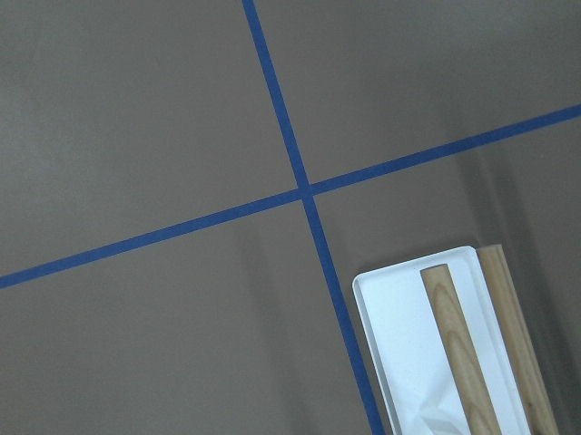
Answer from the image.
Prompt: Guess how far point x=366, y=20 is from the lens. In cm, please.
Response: Point x=366, y=20 lies at roughly 37.9 cm from the camera.

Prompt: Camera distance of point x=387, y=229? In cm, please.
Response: Relative to the camera, point x=387, y=229 sits at a depth of 35.9 cm.

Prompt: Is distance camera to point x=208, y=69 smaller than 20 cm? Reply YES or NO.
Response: NO

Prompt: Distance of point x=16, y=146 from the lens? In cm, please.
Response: Along the camera's viewing axis, point x=16, y=146 is 38.3 cm out.

